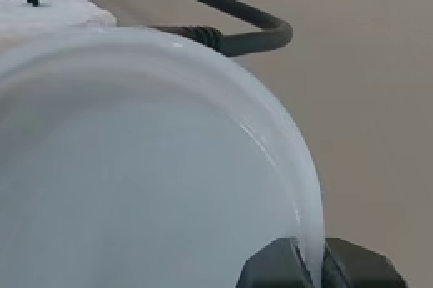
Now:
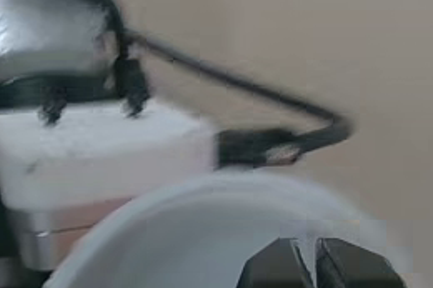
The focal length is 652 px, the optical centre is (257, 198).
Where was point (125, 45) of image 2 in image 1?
out of view
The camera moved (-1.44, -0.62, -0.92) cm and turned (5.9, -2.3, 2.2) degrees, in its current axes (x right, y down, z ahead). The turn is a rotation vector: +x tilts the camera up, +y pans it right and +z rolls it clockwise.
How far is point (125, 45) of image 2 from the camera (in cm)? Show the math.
Match in image 1: out of view, so can't triangulate
Estimated depth ≈ 22.3 cm
